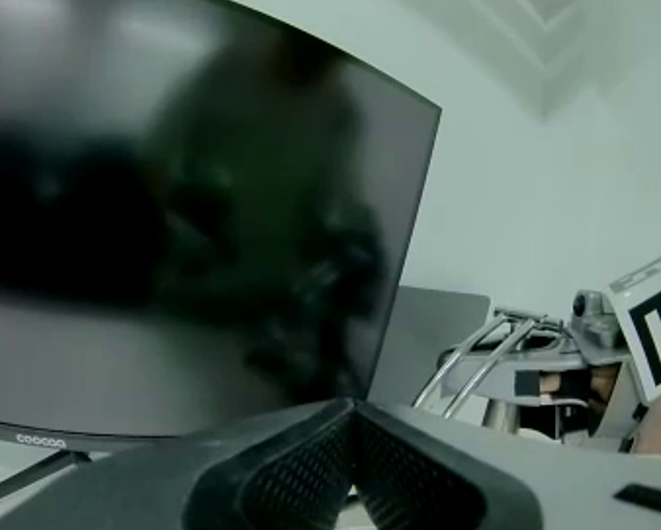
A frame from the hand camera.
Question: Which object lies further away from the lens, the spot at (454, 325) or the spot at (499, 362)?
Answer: Farther: the spot at (454, 325)

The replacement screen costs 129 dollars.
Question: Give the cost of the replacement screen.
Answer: 129 dollars

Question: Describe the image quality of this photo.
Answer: The photo is rather soft and low in detail, with a slight greenish tint.

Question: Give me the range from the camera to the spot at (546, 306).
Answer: 0.70 m, roughly.

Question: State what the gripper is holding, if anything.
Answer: Nothing visible

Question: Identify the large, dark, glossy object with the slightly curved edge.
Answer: It is a computer monitor with its screen dark.

